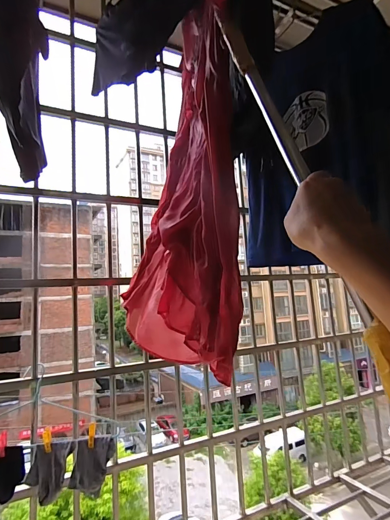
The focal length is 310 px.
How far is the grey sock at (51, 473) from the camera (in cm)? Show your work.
Endpoints: (62, 441), (40, 505)
True size ≈ 16.6 cm
Size in the image = √((62 - 40)² + (505 - 441)²) = 68 px
Distance from the camera = focal length · true size / size in the image = 310 · 16.6 / 68 = 75.7 cm
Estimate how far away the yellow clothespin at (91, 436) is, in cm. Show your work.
Endpoints: (92, 422), (90, 448)
True size ≈ 6.6 cm
Size in the image = √((92 - 90)² + (448 - 422)²) = 26 px
Distance from the camera = focal length · true size / size in the image = 310 · 6.6 / 26 = 78.7 cm
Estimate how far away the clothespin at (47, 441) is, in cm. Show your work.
Endpoints: (47, 426), (47, 452)
True size ≈ 6.4 cm
Size in the image = 452 - 426 = 26 px
Distance from the camera = focal length · true size / size in the image = 310 · 6.4 / 26 = 76.3 cm
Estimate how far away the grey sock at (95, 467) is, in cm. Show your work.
Endpoints: (99, 436), (86, 495)
True size ≈ 14.8 cm
Size in the image = √((99 - 86)² + (495 - 436)²) = 60 px
Distance from the camera = focal length · true size / size in the image = 310 · 14.8 / 60 = 76.5 cm
